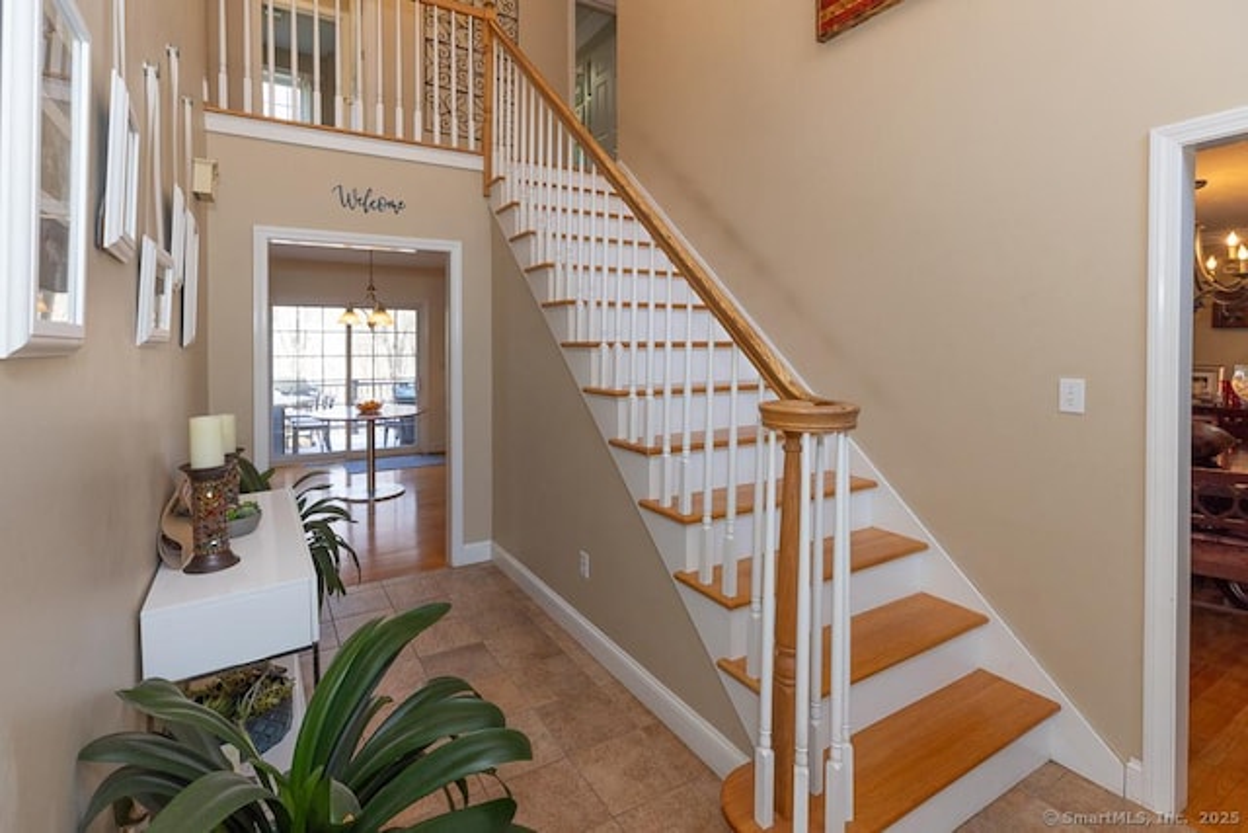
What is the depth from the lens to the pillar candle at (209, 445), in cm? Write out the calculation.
Opposite edges: (204, 415), (207, 469)
Actual size across the view ≈ 13.5 cm
Size in the image = √((207 − 204)² + (469 − 415)²) = 54 px
Focal length ≈ 610 px
Distance = focal length × actual size / size in the image = 610 × 13.5 / 54 = 152.5 cm
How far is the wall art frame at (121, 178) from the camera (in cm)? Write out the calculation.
Opposite edges: (124, 77), (114, 257)
Actual size across the view ≈ 31.7 cm
Size in the image = √((124 − 114)² + (257 − 77)²) = 180 px
Distance = focal length × actual size / size in the image = 610 × 31.7 / 180 = 107.4 cm
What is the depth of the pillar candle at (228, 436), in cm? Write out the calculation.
Opposite edges: (227, 413), (231, 454)
Actual size across the view ≈ 14.7 cm
Size in the image = √((231 − 227)² + (454 − 413)²) = 41 px
Distance = focal length × actual size / size in the image = 610 × 14.7 / 41 = 218.7 cm
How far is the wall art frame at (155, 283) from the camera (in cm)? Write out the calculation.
Opposite edges: (148, 235), (141, 345)
Actual size across the view ≈ 26.5 cm
Size in the image = √((148 − 141)² + (345 − 235)²) = 110 px
Distance = focal length × actual size / size in the image = 610 × 26.5 / 110 = 147.0 cm
